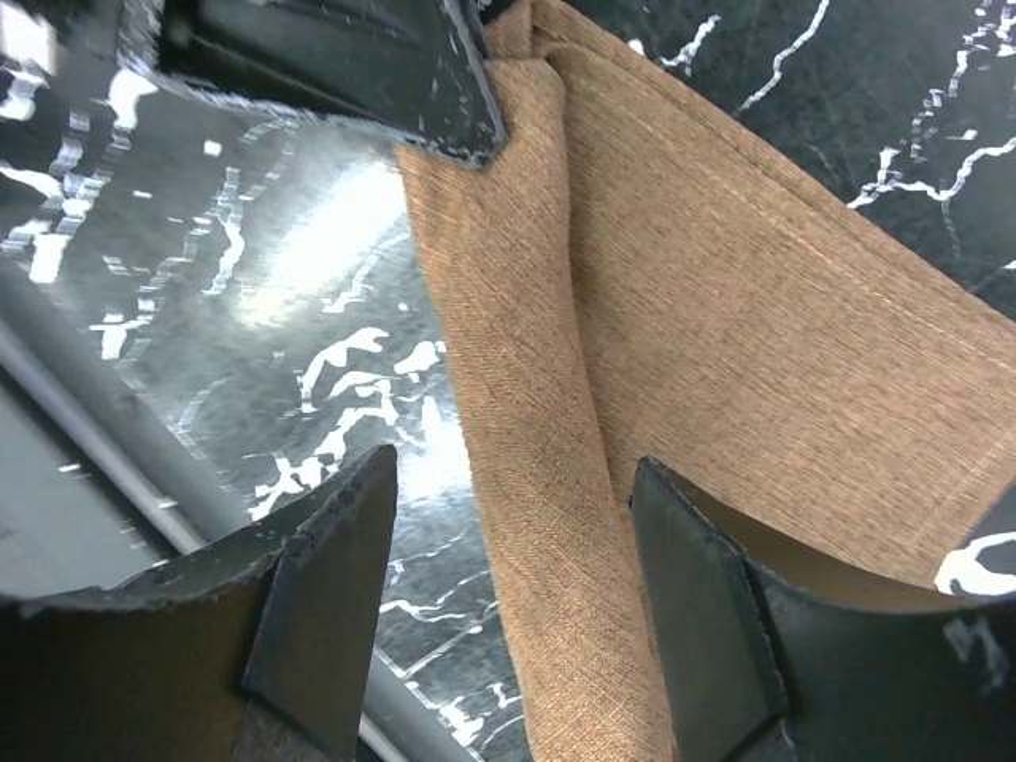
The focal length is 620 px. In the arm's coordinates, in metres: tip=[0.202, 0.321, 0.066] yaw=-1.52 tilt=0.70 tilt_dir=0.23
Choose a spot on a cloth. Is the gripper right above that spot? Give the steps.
Cloth: at (651, 289)
Where the gripper would land: (518, 447)
Offset right in the picture ≈ 0.036 m
Offset up in the picture ≈ 0.040 m
Picture right, in the arm's axes = (cos(yaw), sin(yaw)) = (cos(-1.52), sin(-1.52)) = (0.051, -0.999)
Picture up, in the arm's axes = (-sin(yaw), cos(yaw)) = (0.999, 0.051)
Move = offset right × picture right + offset up × picture up = 0.036 × (0.051, -0.999) + 0.040 × (0.999, 0.051) = (0.042, -0.034) m
Target = tip + move = (0.202, 0.321) + (0.042, -0.034) = (0.244, 0.287) m
Length of the move = √(0.042² + (-0.034)²) = 0.054 m
Lined up (within 0.02 m)? 0.054 ≥ 0.02, so no
